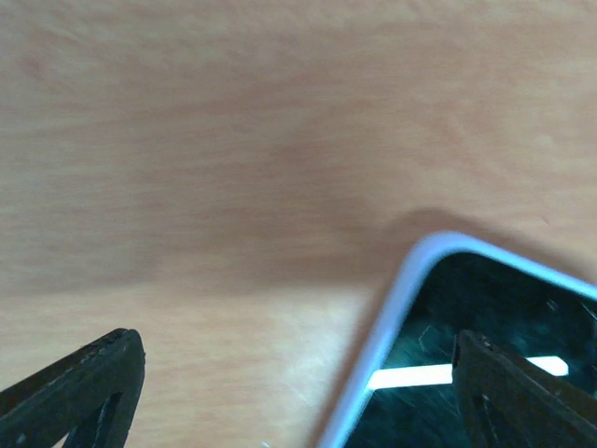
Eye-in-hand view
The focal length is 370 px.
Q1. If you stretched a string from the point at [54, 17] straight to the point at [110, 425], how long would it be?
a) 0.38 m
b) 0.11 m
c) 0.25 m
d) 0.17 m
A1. b) 0.11 m

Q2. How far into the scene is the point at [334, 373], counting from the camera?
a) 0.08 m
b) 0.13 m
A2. b) 0.13 m

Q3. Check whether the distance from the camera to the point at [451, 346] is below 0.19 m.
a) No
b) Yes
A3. b) Yes

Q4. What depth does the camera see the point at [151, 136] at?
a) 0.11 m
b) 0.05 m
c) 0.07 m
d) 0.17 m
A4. a) 0.11 m

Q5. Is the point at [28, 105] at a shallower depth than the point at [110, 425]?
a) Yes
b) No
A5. b) No

